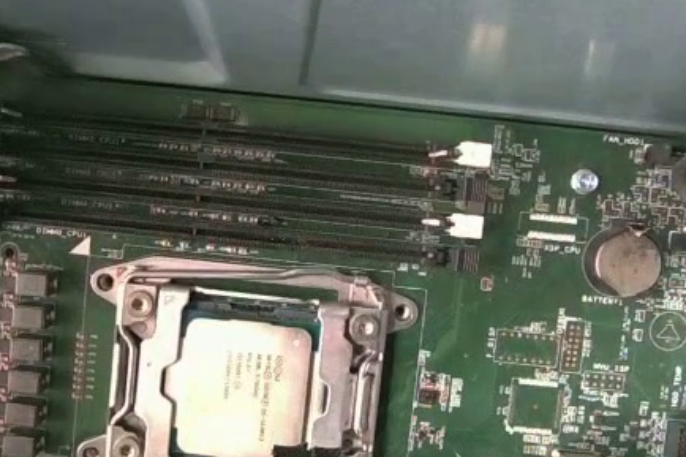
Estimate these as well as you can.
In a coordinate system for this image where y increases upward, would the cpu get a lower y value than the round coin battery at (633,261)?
yes
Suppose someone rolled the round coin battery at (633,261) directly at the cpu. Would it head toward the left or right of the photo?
left
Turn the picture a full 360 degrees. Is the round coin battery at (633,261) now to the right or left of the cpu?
right
